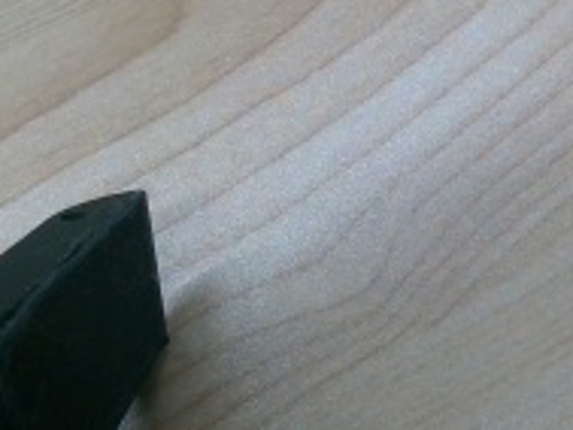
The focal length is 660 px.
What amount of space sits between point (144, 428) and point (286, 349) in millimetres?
23

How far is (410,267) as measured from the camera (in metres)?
0.102

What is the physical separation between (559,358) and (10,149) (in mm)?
98

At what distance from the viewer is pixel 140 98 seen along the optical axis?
0.406 feet

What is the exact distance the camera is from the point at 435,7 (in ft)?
0.408

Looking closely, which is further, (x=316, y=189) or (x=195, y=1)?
(x=195, y=1)

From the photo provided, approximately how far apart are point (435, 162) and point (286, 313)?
0.036 m

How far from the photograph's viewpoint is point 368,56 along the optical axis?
121 mm

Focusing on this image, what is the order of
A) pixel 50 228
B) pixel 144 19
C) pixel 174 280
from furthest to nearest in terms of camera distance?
pixel 144 19
pixel 174 280
pixel 50 228

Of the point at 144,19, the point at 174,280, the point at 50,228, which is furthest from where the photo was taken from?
the point at 144,19

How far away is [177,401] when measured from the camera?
99 millimetres

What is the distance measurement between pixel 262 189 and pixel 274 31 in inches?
1.31

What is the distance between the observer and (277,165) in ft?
0.374

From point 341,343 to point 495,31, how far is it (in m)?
0.066

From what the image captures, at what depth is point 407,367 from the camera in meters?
0.095

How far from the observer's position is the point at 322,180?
0.111m

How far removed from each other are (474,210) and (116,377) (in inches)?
2.33

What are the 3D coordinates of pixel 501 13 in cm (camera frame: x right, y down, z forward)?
(4.1, -3.8, 12.2)

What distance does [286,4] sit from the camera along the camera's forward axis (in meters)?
0.129

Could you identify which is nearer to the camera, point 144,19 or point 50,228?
point 50,228

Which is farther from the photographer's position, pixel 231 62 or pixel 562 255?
pixel 231 62

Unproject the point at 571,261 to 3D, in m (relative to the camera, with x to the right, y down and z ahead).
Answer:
(0.045, 0.007, 0.099)

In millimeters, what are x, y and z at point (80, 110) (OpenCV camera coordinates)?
(-35, -18, 124)
